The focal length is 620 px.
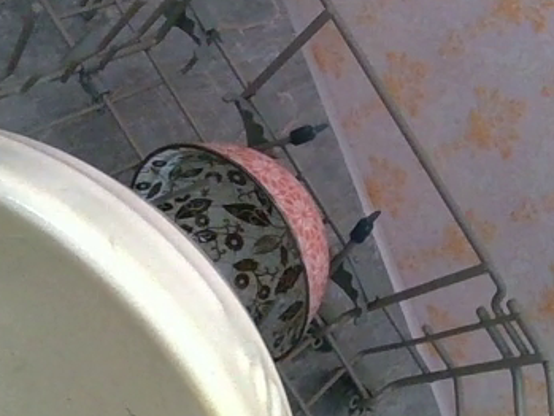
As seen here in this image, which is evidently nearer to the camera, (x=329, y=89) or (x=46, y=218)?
(x=46, y=218)

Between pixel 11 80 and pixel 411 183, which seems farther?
pixel 411 183

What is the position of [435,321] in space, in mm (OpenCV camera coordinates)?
(138, 99, 534)

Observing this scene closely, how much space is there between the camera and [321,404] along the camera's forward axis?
409 millimetres

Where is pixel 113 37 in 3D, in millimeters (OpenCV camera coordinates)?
(-112, -116, 429)

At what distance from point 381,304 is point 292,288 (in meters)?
0.18

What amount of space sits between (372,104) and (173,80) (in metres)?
0.20

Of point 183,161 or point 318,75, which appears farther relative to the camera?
point 318,75

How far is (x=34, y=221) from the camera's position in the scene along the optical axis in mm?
65

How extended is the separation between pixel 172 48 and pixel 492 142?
247 millimetres

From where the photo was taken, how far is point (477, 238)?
1.567 feet

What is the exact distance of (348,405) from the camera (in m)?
0.42

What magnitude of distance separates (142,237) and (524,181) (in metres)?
0.42

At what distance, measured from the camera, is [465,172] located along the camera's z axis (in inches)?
19.27

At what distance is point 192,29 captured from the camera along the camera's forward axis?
46.2cm

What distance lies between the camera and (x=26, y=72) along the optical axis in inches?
15.19

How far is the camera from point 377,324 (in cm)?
46.0

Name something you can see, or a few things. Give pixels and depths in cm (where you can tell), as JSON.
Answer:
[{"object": "rack", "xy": [386, 96]}, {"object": "pink floral bowl", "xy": [250, 246], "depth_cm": 28.3}]
